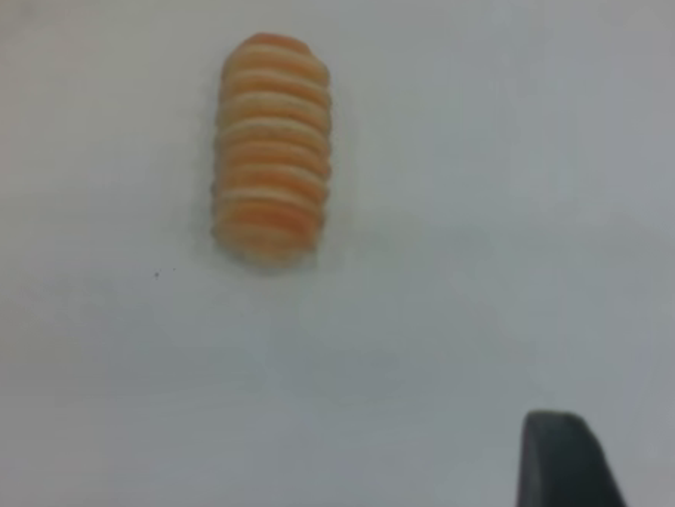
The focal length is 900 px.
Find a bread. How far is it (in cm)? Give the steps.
Pixel: (273, 150)
Edges: (213, 147), (330, 151)
Apparent size = √((330 - 213)² + (151 - 147)²) = 117 px
Physical size ≈ 6.3 cm
Distance from the camera = focal length · physical size / apparent size = 900 · 6.3 / 117 = 48.5 cm
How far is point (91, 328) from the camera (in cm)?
45.4
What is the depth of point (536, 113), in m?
0.551
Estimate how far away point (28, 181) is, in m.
0.495
